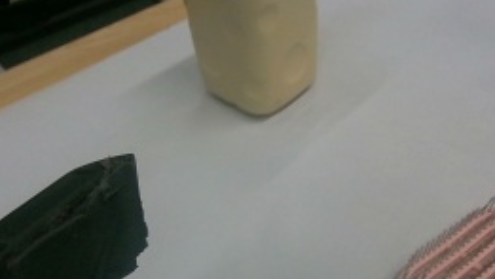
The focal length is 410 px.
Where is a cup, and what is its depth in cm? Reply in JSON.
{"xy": [256, 57], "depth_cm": 30.1}
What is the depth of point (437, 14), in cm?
46.6
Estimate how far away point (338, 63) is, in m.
0.403
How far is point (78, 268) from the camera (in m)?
0.067
